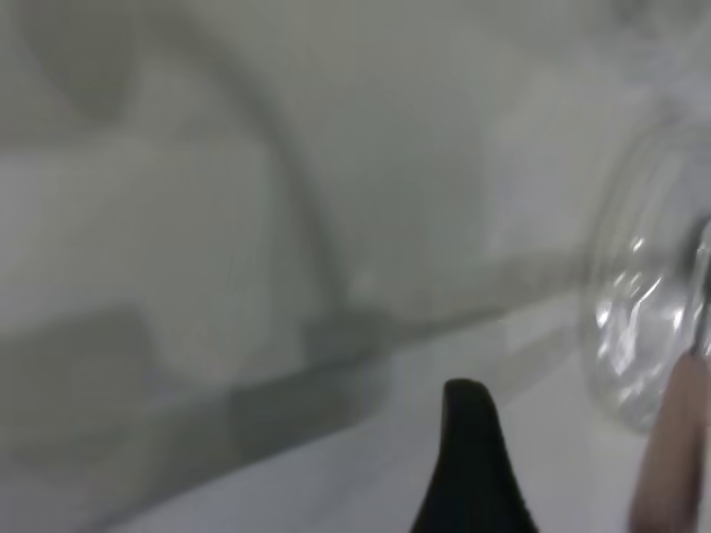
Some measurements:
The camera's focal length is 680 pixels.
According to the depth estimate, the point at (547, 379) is 17.9 cm from the camera.
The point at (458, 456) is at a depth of 9.6 cm.
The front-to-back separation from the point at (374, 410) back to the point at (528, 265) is 2.8 cm.
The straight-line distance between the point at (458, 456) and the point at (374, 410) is 4.4 cm.
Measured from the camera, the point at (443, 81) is 13.9 cm away.
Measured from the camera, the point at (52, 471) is 9.7 cm away.
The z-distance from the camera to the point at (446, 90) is 13.9 cm.
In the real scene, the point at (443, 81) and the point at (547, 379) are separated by 8.4 cm, point to point.
